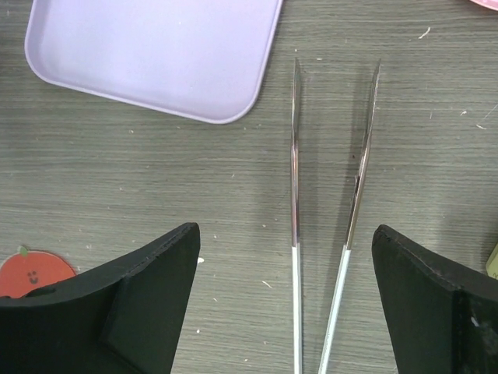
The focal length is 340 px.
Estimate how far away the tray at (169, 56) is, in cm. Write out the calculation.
Actual size ≈ 21.8 cm
Opposite edges: (28, 61), (266, 61)
Size in the image = 266 - 28 = 238 px
Distance = focal length * actual size / size in the image = 340 * 21.8 / 238 = 31.1 cm
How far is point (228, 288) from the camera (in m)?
0.296
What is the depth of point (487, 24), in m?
0.269
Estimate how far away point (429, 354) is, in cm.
8.9
